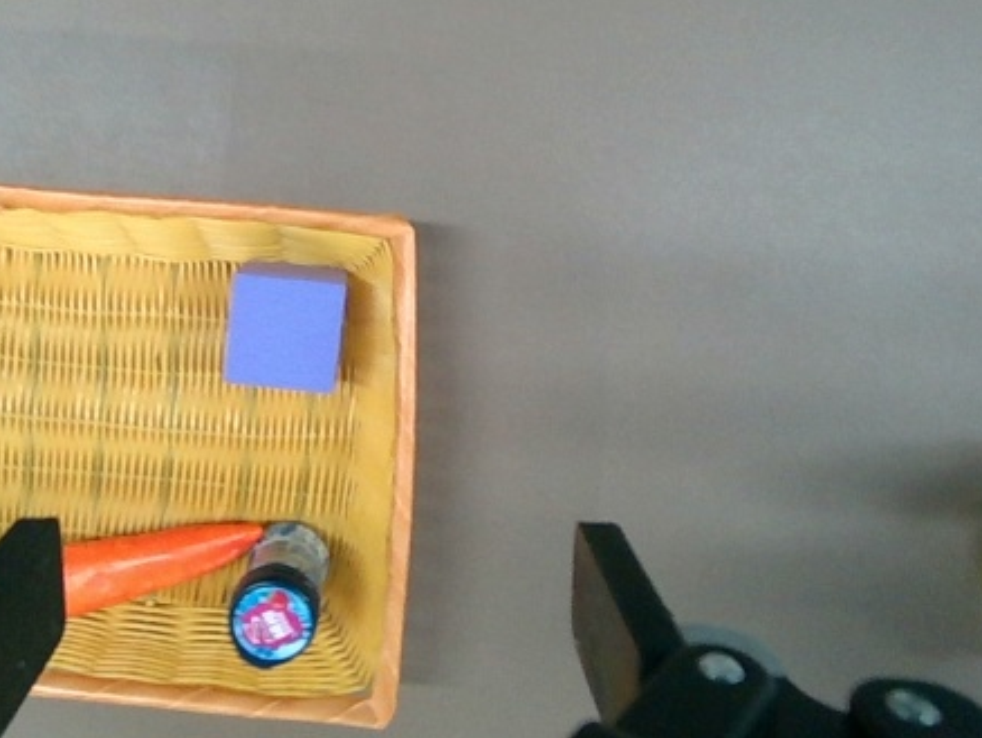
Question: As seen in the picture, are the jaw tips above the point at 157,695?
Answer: Yes.

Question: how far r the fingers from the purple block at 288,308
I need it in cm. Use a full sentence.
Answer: Measured from the fingertips, the purple block at 288,308 is 30.0 cm away.

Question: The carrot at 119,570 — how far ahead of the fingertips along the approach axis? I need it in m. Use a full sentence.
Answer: The carrot at 119,570 lies ahead of the gripper tips, along the gripper axis, by 0.327 m.

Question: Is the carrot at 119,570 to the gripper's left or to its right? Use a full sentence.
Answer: To center on the carrot at 119,570, the arm must translate left.

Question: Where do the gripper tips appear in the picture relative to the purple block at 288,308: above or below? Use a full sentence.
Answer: The gripper tips appear below the purple block at 288,308 in the picture.

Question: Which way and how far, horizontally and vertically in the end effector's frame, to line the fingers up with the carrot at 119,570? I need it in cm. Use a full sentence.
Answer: The alignment correction needed for the carrot at 119,570 in the gripper's own frame is 13.8 cm left and 15.7 cm down.

